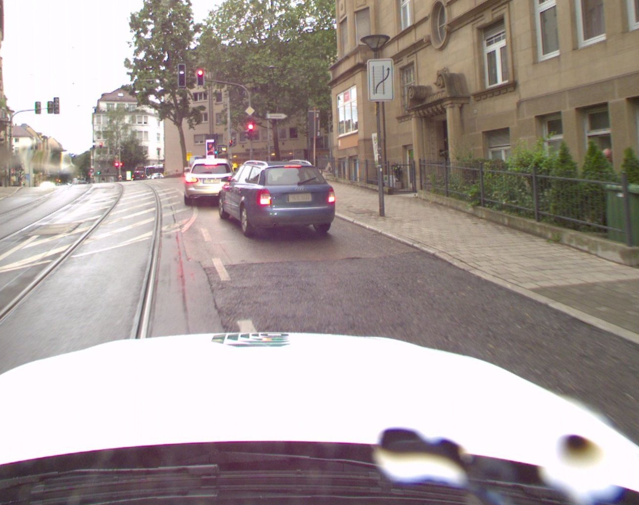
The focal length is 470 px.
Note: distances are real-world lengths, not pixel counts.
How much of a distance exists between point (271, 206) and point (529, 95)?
7.15m

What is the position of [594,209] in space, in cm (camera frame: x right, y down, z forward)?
(425, -76, 831)

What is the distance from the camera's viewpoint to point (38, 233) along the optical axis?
9234 millimetres

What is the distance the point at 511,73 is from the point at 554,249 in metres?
7.48

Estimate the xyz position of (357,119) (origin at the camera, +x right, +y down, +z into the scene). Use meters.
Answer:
(1.64, -5.95, 21.25)

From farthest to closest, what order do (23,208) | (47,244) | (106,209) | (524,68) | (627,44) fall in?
(23,208) > (106,209) > (524,68) > (627,44) > (47,244)

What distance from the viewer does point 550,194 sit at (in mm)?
8806

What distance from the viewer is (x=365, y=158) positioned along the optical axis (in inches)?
827

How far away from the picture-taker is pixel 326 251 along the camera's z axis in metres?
8.12

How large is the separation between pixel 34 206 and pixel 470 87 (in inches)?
598

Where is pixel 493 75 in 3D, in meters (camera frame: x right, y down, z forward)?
(5.25, -5.41, 14.81)

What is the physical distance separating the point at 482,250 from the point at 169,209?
8527mm

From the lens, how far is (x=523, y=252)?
775 cm

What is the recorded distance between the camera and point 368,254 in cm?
798

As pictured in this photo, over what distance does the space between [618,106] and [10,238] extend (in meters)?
12.1

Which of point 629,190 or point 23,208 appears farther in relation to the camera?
point 23,208

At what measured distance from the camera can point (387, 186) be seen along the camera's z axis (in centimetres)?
1777

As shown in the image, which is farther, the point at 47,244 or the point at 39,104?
the point at 39,104

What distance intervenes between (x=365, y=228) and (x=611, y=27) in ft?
19.7

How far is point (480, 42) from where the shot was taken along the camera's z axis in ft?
47.7

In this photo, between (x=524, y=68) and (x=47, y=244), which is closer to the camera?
(x=47, y=244)

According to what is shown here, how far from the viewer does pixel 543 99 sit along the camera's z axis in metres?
11.2

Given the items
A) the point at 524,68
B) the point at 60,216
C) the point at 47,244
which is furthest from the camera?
the point at 60,216
